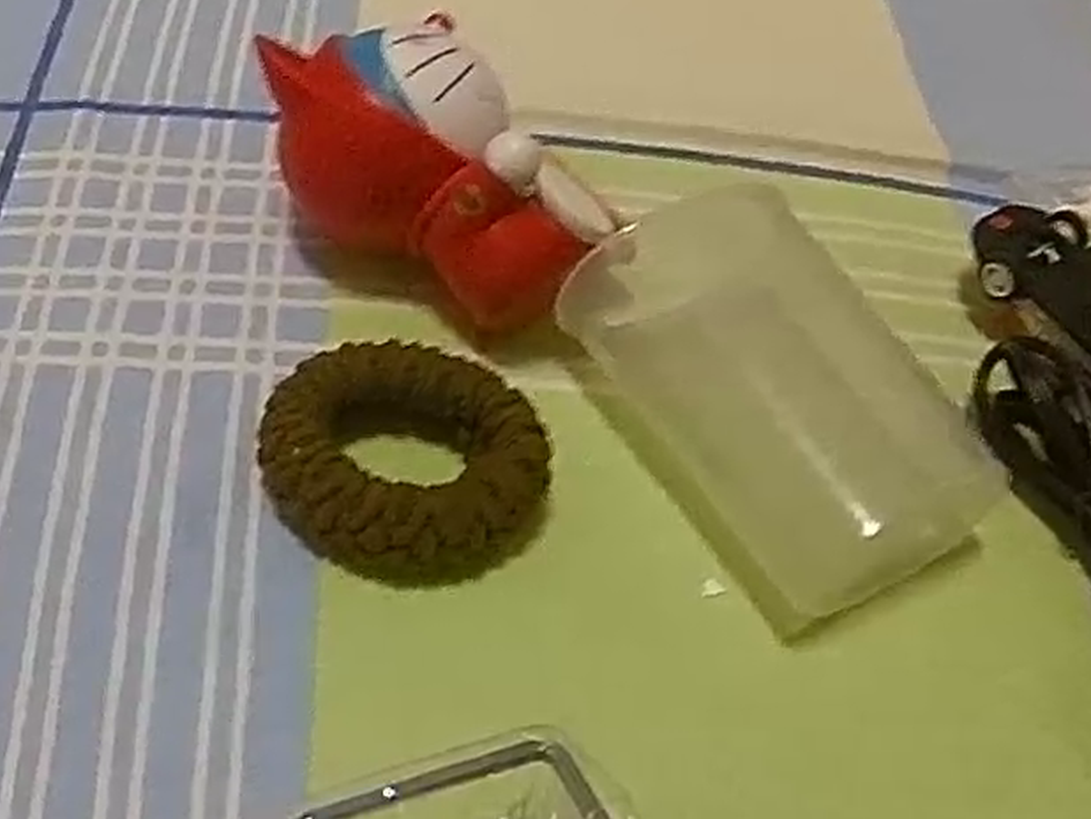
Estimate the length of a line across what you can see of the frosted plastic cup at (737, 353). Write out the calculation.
Physical size ≈ 8.2 cm
Opposite edges: (633, 223), (911, 570)
Size in pixels = √((911 - 633)² + (570 - 223)²) = 445 px
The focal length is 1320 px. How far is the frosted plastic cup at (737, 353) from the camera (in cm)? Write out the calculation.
Depth = focal length × physical size / size in pixels = 1320 × 8.2 / 445 = 24.3 cm
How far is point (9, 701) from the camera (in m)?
0.204
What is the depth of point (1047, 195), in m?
0.292
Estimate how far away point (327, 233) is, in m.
0.245
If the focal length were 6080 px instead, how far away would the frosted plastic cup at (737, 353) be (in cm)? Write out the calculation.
Depth = focal length × physical size / size in pixels = 6080 × 8.2 / 445 = 112.0 cm
